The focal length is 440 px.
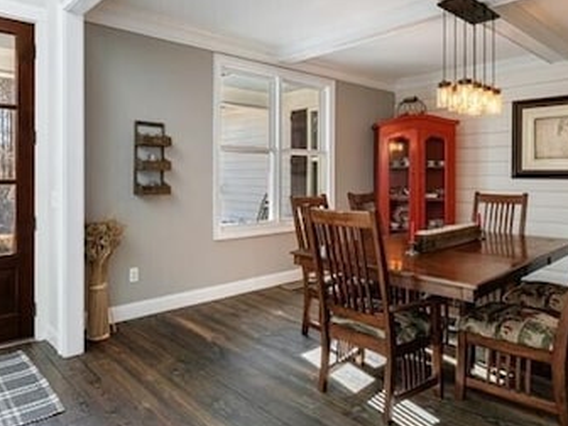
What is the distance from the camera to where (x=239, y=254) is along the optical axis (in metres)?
4.39

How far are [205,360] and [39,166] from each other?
1.74 m

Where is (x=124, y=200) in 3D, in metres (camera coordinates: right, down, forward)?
(-1.32, -0.11, 3.40)

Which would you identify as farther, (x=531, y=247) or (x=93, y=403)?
(x=531, y=247)

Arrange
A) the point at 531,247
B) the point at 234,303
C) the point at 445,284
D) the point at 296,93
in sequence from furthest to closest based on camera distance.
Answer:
the point at 296,93 → the point at 234,303 → the point at 531,247 → the point at 445,284

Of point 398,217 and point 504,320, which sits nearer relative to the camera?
point 504,320

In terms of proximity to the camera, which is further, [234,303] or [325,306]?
[234,303]

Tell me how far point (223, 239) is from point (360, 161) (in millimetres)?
2397

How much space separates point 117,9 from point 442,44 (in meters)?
3.11

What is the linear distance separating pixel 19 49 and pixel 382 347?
9.57 feet

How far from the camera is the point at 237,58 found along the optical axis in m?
4.20

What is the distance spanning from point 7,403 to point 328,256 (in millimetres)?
1856

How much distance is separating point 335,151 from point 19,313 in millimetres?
3809

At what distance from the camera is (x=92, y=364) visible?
8.78 feet

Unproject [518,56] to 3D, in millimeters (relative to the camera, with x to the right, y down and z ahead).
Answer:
(2476, -1727, 5135)

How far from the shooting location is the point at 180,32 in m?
3.62

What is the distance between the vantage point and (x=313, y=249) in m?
2.46

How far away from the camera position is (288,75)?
15.6 ft

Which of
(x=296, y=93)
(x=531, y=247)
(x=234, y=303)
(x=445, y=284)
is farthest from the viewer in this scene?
(x=296, y=93)

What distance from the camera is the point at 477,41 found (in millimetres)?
4487

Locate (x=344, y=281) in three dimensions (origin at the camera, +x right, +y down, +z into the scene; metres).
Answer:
(0.29, 0.35, 2.44)

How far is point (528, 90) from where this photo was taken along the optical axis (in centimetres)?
522

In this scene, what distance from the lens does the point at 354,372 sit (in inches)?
112
